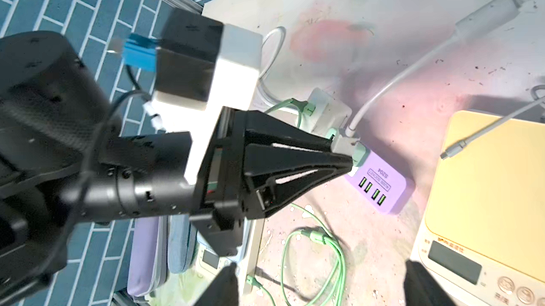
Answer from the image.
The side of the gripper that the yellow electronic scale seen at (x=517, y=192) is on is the right.
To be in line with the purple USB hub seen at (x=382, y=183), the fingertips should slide 7.9 cm to the right.
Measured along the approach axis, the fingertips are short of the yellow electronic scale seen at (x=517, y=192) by 14.2 cm.
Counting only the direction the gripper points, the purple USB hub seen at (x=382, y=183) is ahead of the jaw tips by 20.8 cm.
